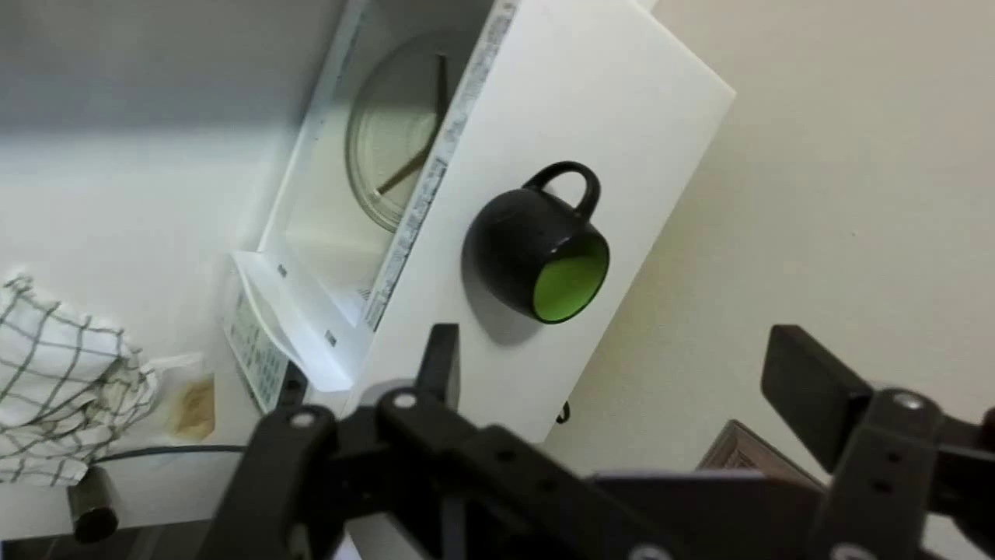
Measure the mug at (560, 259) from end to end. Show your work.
True size ≈ 12.0 cm
Edges: (513, 191), (589, 301)
Size in pixels = √((589 − 513)² + (301 − 191)²) = 134 px
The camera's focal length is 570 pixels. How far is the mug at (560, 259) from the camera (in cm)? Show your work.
Depth = focal length × true size ÷ size in pixels = 570 × 12.0 ÷ 134 = 51.0 cm
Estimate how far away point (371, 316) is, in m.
0.540
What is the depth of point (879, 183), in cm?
62.7
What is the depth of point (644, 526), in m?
0.073
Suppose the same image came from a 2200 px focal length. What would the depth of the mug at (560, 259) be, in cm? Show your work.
Depth = focal length × true size ÷ size in pixels = 2200 × 12.0 ÷ 134 = 197.0 cm
